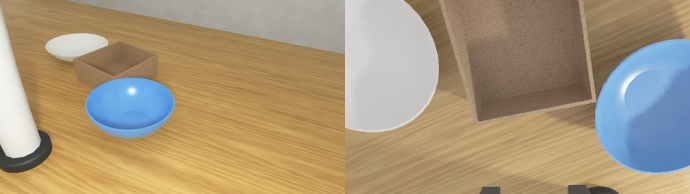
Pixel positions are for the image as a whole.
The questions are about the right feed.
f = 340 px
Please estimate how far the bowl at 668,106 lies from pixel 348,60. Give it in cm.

44.8 centimeters

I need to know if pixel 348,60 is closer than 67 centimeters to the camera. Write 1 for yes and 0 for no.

1

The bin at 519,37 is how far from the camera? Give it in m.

0.455 meters

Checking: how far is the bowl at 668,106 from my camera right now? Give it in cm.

48.9 centimeters

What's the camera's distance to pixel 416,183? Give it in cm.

54.0 centimeters

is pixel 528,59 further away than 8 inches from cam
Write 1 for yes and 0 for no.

1

